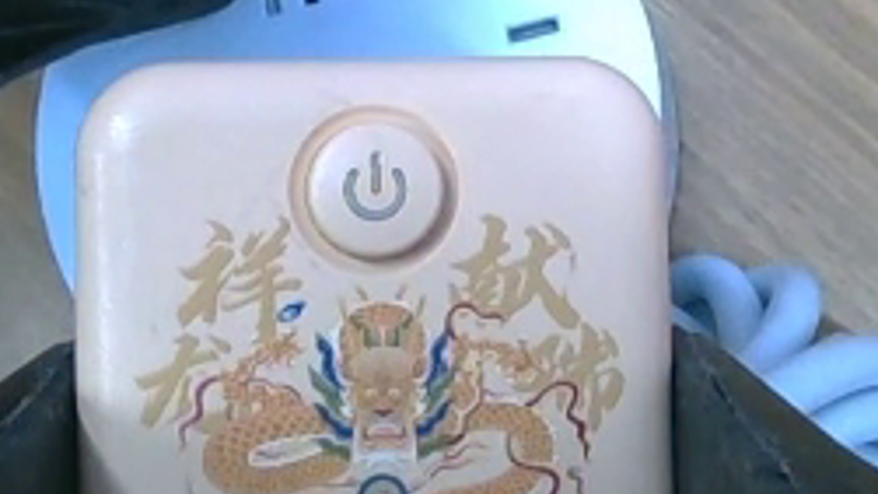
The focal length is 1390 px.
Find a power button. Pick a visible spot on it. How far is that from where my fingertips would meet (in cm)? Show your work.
Where the fingertips would meet: at (384, 372), depth ≈ 14.9 cm
Power button: at (376, 190), depth ≈ 12.6 cm
Ahead = object depth − fingertip depth = 12.6 − 14.9 = -2.3 cm
Right of the fingertips ≈ 0.0 cm
Down from the fingertips ≈ -1.9 cm
Straight-line distance = √(ahead² + right² + down²) = √((-2.3)² + 0.0² + (-1.9)²) = 3.0 cm
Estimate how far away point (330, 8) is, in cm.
21.4
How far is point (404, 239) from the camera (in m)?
0.126
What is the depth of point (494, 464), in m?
0.126
